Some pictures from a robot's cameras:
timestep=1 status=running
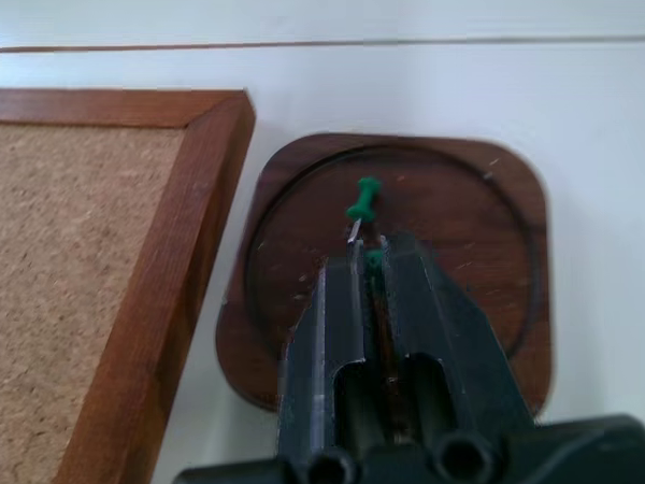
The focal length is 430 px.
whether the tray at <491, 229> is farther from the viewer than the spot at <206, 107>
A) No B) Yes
A
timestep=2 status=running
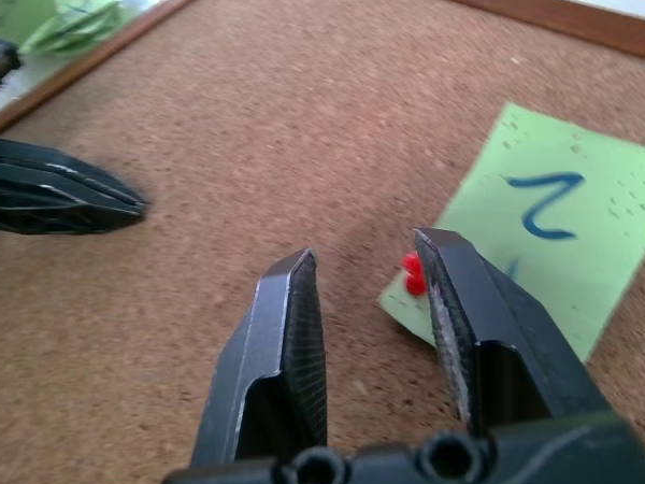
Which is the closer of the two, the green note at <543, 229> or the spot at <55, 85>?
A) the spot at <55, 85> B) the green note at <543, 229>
B
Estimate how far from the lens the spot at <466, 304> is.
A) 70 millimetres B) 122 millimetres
A
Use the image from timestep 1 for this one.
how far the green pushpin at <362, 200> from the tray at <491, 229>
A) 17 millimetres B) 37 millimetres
B
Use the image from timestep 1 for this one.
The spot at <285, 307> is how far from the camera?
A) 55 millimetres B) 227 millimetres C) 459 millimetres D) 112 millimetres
D
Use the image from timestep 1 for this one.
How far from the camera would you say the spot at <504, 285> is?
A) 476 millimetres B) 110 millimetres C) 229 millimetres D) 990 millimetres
B
